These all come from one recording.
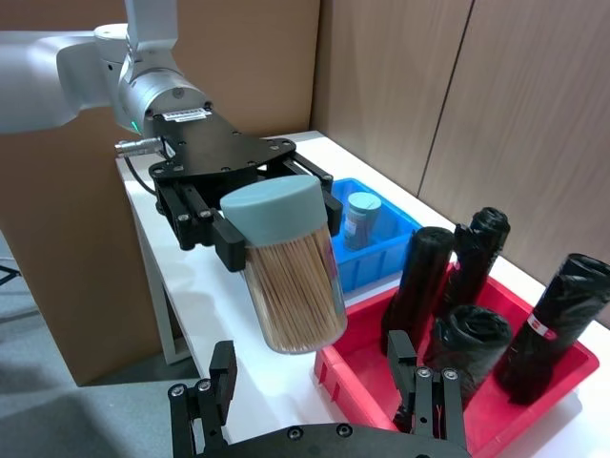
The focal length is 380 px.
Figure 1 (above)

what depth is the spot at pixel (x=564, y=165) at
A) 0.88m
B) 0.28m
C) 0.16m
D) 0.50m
D)
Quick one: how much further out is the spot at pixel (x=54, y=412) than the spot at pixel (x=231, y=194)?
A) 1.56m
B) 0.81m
B)
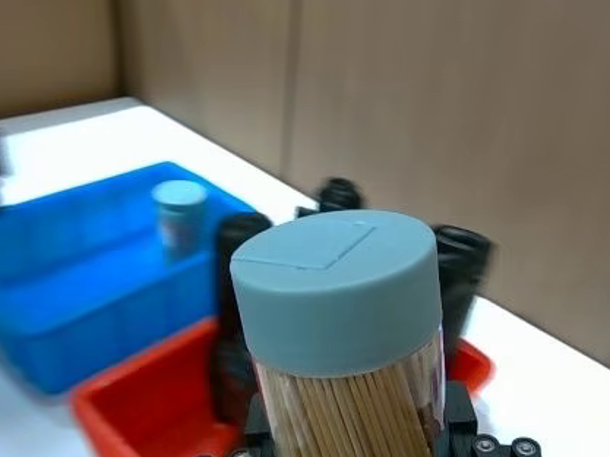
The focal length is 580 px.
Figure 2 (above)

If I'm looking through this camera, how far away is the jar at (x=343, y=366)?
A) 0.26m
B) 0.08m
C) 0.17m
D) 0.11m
D)
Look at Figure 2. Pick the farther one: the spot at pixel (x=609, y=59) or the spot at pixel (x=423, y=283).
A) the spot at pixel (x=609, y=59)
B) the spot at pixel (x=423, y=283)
A)
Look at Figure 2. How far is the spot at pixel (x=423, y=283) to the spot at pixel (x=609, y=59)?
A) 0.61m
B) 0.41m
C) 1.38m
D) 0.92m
B)
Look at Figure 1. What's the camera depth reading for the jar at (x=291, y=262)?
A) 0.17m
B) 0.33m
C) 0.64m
A)
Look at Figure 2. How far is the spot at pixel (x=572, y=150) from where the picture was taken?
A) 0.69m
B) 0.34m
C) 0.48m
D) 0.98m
C)
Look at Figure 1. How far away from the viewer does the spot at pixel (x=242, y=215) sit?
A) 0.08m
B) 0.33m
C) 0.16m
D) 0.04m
C)
